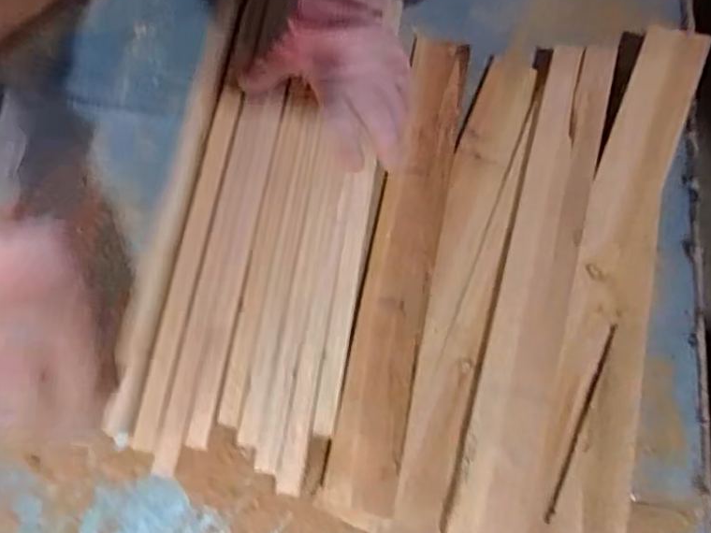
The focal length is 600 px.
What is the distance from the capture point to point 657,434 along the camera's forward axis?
1.917 ft

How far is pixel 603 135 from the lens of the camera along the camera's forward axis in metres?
0.604

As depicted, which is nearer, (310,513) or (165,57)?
(310,513)

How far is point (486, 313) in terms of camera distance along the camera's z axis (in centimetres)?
56.4

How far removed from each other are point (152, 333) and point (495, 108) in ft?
1.392

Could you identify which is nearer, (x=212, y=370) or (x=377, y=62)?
(x=212, y=370)

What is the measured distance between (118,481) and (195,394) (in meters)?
0.117

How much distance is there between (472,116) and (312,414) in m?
0.361

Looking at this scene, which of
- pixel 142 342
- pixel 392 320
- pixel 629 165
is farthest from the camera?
pixel 629 165

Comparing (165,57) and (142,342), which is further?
(165,57)

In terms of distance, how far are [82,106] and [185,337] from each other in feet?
0.951

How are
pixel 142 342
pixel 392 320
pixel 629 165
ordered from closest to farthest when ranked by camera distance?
pixel 142 342 → pixel 392 320 → pixel 629 165

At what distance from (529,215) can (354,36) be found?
235mm

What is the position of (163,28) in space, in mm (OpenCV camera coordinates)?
(-214, -264, 645)

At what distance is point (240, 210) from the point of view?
539 mm

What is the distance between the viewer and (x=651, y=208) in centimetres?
59.4

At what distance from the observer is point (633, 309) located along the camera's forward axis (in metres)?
0.570

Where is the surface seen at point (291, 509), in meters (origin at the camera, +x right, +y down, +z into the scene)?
(-0.057, 0.211, 0.522)

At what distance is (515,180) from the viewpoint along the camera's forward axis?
0.607 metres

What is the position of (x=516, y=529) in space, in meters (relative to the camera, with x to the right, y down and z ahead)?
(0.126, 0.208, 0.486)

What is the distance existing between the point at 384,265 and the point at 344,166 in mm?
99

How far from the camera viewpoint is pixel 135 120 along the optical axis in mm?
613

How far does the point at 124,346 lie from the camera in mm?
489
